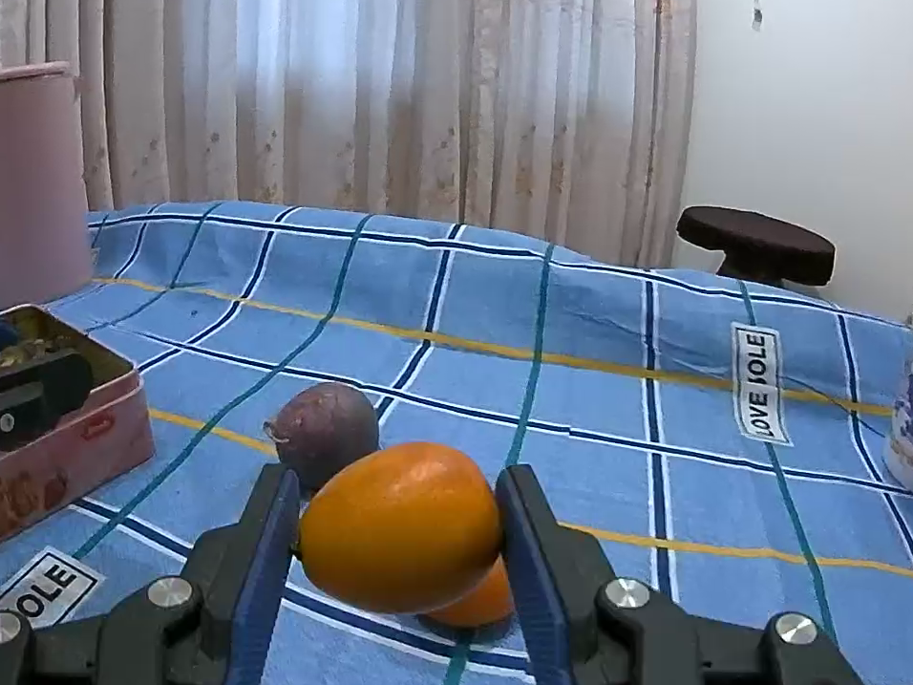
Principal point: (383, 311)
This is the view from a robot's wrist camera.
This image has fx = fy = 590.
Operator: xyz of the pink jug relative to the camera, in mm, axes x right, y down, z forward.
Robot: (-321, -163, 408)
